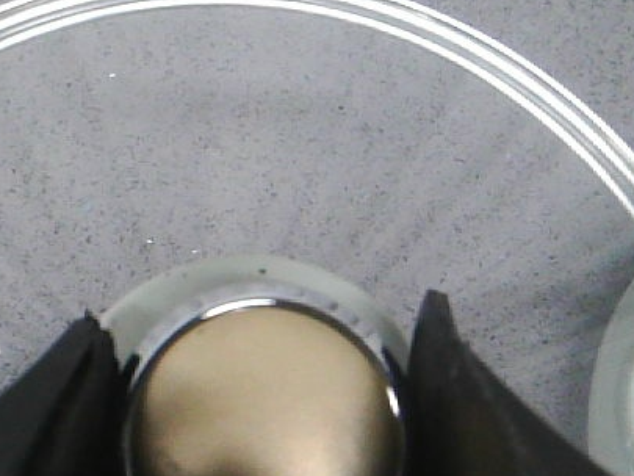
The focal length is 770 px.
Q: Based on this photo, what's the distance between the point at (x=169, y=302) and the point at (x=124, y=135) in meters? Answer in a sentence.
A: They're about 0.291 metres apart.
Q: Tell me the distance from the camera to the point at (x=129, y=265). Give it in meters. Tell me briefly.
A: Close to 0.371 metres.
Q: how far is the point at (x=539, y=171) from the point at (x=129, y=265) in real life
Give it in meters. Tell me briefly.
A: Estimated: 0.217 metres.
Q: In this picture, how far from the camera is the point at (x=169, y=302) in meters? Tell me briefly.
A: Estimated at 0.119 metres.
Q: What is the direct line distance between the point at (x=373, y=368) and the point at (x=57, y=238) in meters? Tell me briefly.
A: Just about 0.291 metres.
